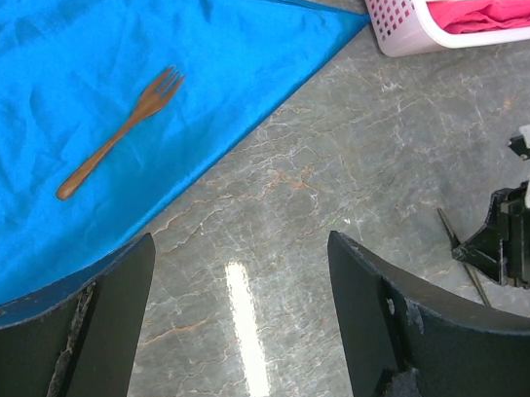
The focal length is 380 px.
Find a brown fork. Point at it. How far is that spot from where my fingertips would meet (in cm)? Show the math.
Where the fingertips would meet: pixel (239, 243), depth ≈ 14.9 cm
Brown fork: pixel (159, 91), depth ≈ 37.3 cm
Forward = object depth - fingertip depth = 37.3 - 14.9 = 22.4 cm
Right of the fingertips ≈ -8.1 cm
Down from the fingertips ≈ -12.0 cm
Straight-line distance = √(forward² + right² + down²) = √(22.4² + (-8.1)² + (-12.0)²) = 26.7 cm
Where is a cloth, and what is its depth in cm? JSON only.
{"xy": [47, 50], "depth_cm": 34.5}
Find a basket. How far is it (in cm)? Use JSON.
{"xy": [406, 28], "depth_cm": 40.2}
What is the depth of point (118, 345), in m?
0.109
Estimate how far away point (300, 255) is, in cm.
40.1
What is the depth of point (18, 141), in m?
0.328
